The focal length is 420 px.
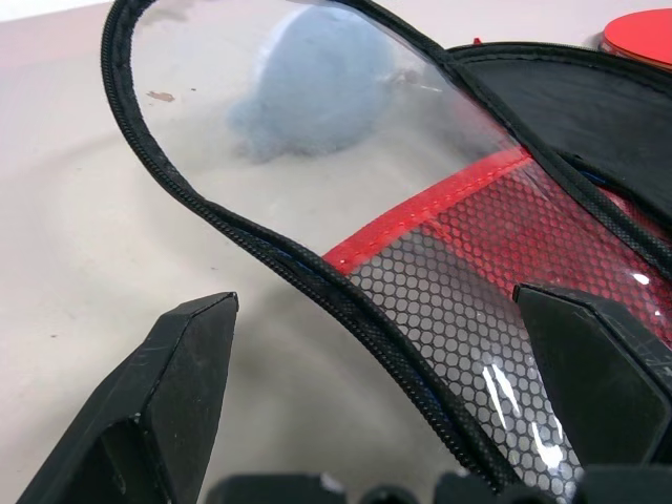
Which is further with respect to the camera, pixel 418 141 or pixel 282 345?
pixel 418 141

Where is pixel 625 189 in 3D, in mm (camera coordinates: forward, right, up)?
(171, 122, 27)

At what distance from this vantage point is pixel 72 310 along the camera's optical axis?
155mm

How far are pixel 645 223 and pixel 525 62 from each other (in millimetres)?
180

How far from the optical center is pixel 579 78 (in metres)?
0.28

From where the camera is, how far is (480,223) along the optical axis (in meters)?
0.15

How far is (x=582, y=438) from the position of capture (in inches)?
3.00

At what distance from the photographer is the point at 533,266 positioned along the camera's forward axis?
0.14 m

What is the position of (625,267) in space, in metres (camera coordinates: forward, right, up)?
(0.152, 0.108, -0.005)

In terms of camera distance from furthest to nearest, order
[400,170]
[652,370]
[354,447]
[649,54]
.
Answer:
1. [649,54]
2. [400,170]
3. [354,447]
4. [652,370]

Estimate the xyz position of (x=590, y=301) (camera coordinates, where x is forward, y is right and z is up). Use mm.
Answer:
(79, 49, -9)

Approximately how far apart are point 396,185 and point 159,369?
0.16 meters

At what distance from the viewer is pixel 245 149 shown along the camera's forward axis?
0.720 feet

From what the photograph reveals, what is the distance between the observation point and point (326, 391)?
0.426 ft

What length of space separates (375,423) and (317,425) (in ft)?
0.06

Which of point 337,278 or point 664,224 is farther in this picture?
point 664,224

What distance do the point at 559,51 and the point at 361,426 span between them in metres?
0.30

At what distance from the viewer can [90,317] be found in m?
0.15

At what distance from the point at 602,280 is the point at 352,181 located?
0.378 feet

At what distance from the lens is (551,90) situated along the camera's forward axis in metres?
0.26

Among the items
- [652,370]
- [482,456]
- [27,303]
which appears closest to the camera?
[652,370]

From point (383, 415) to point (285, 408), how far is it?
0.099 ft

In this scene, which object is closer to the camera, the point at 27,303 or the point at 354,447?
the point at 354,447
